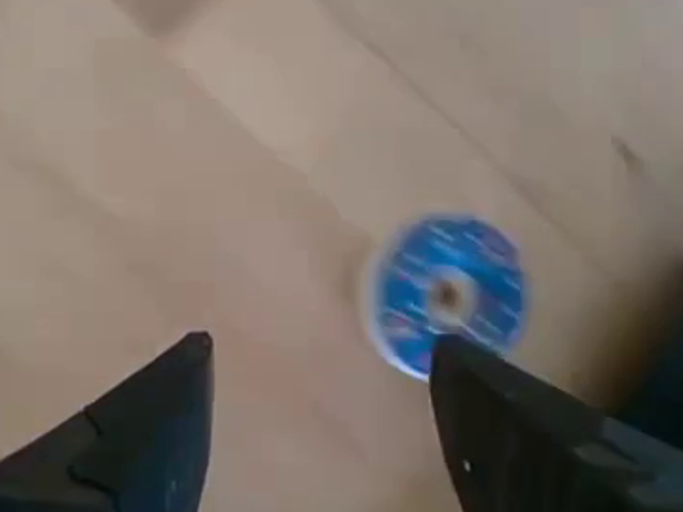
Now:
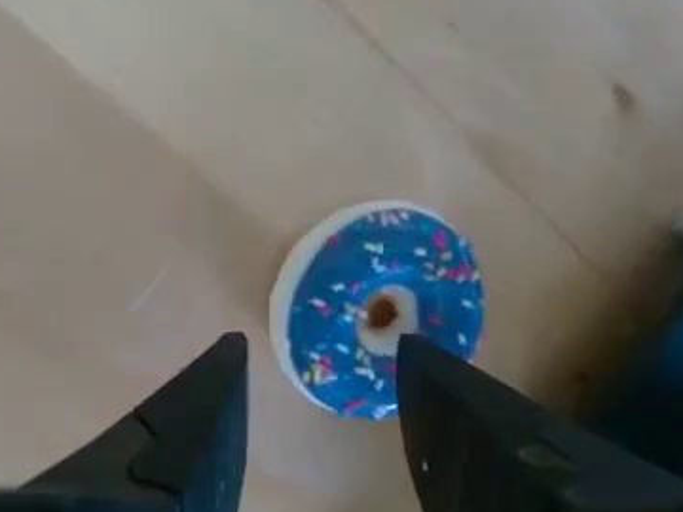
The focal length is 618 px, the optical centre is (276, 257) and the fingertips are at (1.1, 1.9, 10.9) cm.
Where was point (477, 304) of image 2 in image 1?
[523, 289]
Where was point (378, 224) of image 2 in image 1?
[444, 228]
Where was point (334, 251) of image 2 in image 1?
[410, 246]
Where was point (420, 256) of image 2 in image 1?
[477, 251]
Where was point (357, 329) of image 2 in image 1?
[429, 303]
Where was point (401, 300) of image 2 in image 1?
[462, 286]
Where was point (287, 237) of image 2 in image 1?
[374, 237]
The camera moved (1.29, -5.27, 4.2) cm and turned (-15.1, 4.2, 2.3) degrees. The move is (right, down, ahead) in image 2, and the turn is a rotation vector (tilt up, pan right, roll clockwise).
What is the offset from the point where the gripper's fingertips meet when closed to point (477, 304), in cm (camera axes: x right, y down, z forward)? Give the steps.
Match in image 1: (523, 289)
Lens distortion: small
With the camera's turn undone = (523, 289) rotated by (15.1, -4.2, -2.3) degrees = (474, 116)
Parallax in y = 116 - 304 = -188 px
Pixels from centre = 116 - 257 = -141 px
Depth = (focal length × move down - pixels from centre × move ahead) / parallax = (618 × (-5.27) - (-141) × 4.2) / (-188) = (-3256.86 - (-592.2)) / (-188) = -2664.66 / (-188) = 14.2 cm
Right of the camera = (x - centre x) × depth / focal length = (477 - 276) × 14.2 / 618 = 4.6 cm
Down from the camera = (y - centre y) × depth / focal length = (304 - 257) × 14.2 / 618 = 1.1 cm
Offset = (right, down, depth) - fingertips = (4.6, 1.1, 14.2) - (1.1, 1.9, 10.9) = (3.5, -0.8, 3.3) cm
Between the fingers? no
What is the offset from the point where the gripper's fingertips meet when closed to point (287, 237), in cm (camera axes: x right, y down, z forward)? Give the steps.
Match in image 1: (374, 237)
Lens distortion: small
With the camera's turn undone = (374, 237) rotated by (15.1, -4.2, -2.3) degrees = (327, 66)
Parallax in y = 66 - 237 = -171 px
Pixels from centre = 66 - 257 = -191 px
Depth = (focal length × move down - pixels from centre × move ahead) / parallax = (618 × (-5.27) - (-191) × 4.2) / (-171) = (-3256.86 - (-802.2)) / (-171) = -2454.66 / (-171) = 14.4 cm
Right of the camera = (x - centre x) × depth / focal length = (287 - 276) × 14.4 / 618 = 0.3 cm
Down from the camera = (y - centre y) × depth / focal length = (237 - 257) × 14.4 / 618 = -0.5 cm
Offset = (right, down, depth) - fingertips = (0.3, -0.5, 14.4) - (1.1, 1.9, 10.9) = (-0.8, -2.4, 3.5) cm
Between the fingers? no
